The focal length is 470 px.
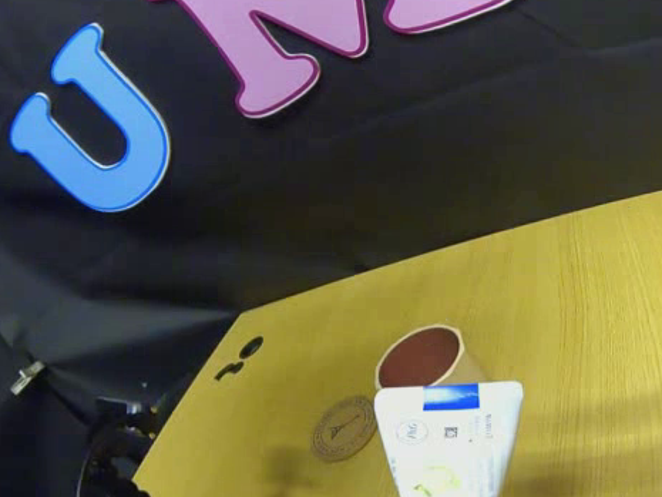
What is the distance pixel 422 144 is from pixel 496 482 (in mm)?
479

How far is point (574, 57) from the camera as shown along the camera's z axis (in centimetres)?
39.1

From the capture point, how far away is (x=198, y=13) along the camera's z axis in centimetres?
46.4

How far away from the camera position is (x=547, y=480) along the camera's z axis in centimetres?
24.7

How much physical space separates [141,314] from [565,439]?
87.5 centimetres

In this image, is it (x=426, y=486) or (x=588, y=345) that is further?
(x=588, y=345)

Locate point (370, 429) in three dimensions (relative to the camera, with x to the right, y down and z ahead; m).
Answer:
(0.033, 0.198, 0.413)

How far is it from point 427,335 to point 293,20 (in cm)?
39.8

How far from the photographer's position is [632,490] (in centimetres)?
19.7

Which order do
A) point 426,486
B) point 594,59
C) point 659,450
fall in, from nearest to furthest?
point 426,486 → point 659,450 → point 594,59

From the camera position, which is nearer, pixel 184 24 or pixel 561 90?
pixel 561 90

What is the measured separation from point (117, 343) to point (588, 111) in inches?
39.73

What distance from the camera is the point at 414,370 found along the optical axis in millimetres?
340

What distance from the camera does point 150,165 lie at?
2.092 ft

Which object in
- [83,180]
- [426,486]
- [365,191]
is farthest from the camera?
[83,180]

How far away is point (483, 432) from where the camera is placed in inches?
3.94

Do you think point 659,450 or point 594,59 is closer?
point 659,450

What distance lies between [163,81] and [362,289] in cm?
45.4

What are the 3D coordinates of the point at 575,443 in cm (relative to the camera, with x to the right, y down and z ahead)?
(16.7, 15.3, 25.8)

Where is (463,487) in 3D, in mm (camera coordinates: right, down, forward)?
(31, 69, 98)

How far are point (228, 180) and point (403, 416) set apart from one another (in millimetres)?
575

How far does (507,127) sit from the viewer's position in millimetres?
475

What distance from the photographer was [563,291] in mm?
417
